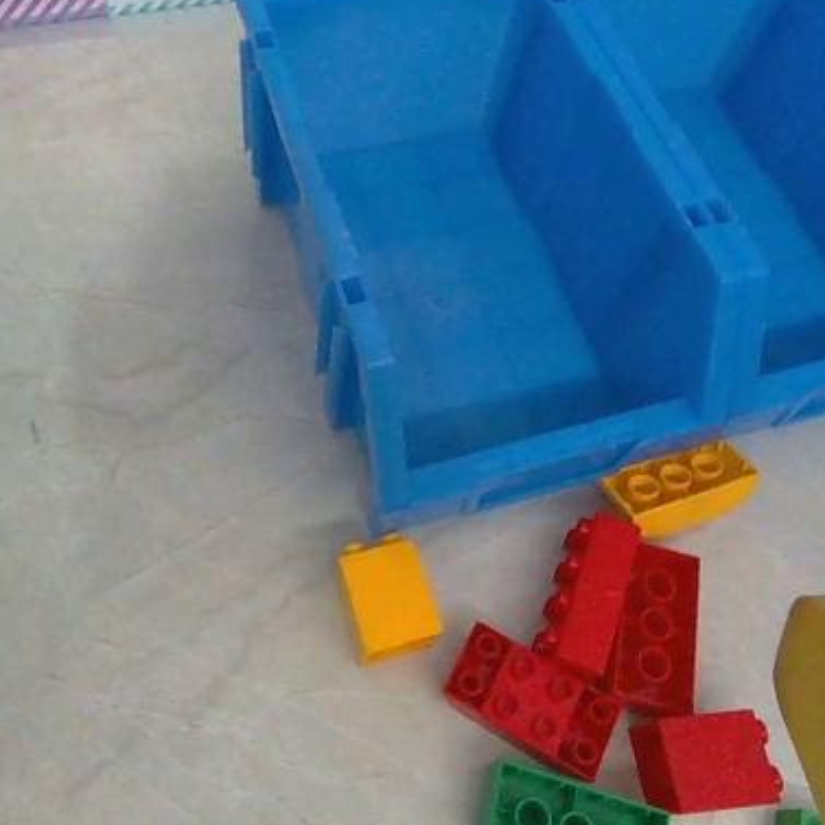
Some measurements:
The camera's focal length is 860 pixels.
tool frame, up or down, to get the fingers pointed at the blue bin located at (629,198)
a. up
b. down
b. down
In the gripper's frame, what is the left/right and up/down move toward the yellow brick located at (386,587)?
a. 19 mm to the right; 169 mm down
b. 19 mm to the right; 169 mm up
a. 19 mm to the right; 169 mm down
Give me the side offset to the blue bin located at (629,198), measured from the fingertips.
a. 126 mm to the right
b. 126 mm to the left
a. 126 mm to the right
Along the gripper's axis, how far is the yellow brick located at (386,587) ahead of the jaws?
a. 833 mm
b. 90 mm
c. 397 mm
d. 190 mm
d. 190 mm
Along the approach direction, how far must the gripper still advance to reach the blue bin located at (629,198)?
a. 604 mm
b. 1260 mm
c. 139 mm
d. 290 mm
d. 290 mm
